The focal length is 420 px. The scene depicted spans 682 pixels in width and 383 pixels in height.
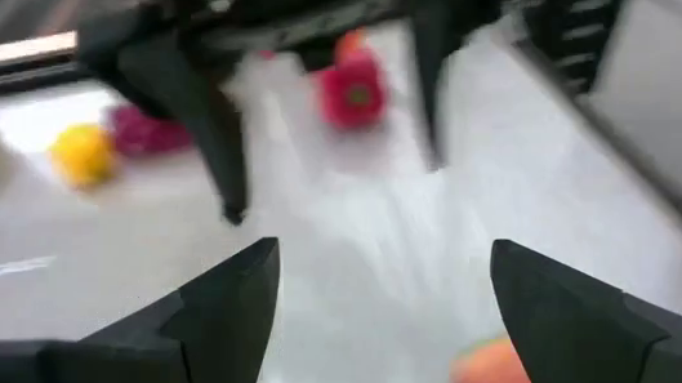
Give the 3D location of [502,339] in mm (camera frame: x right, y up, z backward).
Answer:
(83, -76, -213)

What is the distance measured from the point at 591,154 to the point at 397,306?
0.685 feet

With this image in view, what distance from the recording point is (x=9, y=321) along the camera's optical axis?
294 millimetres

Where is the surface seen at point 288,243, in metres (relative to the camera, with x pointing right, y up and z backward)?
(-0.039, -0.038, -0.311)

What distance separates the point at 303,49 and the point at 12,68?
0.55 meters

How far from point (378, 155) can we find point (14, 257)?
306 mm

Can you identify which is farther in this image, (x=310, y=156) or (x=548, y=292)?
(x=310, y=156)

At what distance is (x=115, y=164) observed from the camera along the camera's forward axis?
0.40m

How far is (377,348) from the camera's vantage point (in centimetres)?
24.7

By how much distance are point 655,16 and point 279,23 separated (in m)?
2.51

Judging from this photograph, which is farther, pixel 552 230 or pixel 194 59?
pixel 552 230

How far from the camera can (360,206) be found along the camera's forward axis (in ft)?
1.07

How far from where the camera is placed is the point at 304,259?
0.976 feet

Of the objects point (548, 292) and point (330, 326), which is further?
point (330, 326)

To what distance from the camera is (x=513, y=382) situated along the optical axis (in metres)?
0.20

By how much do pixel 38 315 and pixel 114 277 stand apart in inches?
2.07

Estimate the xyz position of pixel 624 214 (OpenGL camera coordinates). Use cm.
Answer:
(20.0, -1.6, -28.8)

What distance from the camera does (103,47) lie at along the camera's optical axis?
0.555ft

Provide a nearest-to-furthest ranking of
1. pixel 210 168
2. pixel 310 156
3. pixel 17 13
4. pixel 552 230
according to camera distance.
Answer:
pixel 210 168 < pixel 552 230 < pixel 310 156 < pixel 17 13

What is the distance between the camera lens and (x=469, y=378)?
213 millimetres

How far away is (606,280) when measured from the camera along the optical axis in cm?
25.6

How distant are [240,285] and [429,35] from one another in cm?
11.4

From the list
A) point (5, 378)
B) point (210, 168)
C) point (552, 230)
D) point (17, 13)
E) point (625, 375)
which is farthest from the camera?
point (17, 13)
